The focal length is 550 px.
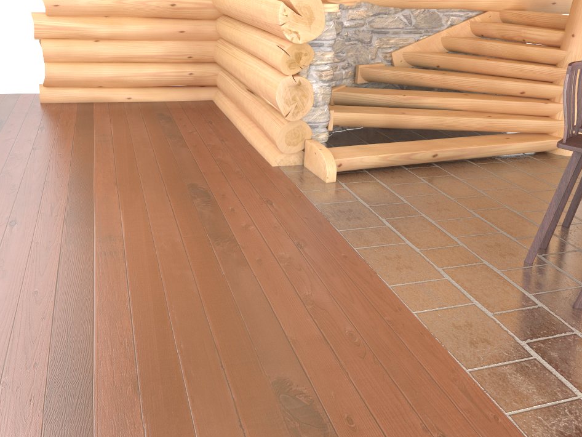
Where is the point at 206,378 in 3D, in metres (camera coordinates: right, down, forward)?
(-0.39, 0.75, 2.54)

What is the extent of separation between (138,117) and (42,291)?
4.14 meters

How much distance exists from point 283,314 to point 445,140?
354 centimetres

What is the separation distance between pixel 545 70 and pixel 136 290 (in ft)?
16.8

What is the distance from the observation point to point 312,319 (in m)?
3.02

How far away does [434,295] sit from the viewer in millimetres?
3314

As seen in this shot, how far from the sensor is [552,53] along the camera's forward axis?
19.8ft

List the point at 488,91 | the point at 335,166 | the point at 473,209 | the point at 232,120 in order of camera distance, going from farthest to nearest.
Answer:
the point at 232,120 → the point at 488,91 → the point at 335,166 → the point at 473,209

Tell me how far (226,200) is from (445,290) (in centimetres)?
198

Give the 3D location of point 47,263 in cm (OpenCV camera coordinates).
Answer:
(-154, 28, 345)

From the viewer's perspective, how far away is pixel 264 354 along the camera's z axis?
2725mm

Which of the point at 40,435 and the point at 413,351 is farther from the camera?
the point at 413,351

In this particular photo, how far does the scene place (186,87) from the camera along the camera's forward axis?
792 cm

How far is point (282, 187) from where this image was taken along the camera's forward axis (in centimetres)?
487

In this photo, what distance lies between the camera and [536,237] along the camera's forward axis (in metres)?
3.68

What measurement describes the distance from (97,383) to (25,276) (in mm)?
1160

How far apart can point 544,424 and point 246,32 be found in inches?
200

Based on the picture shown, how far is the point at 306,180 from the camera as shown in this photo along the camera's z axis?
506cm

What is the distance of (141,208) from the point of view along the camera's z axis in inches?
169

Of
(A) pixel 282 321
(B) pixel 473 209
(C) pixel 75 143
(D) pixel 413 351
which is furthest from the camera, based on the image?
(C) pixel 75 143

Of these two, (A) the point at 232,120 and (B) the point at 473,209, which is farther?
(A) the point at 232,120

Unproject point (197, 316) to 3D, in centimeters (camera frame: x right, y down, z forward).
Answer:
(-51, 54, 300)

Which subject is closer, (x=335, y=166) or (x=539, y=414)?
(x=539, y=414)
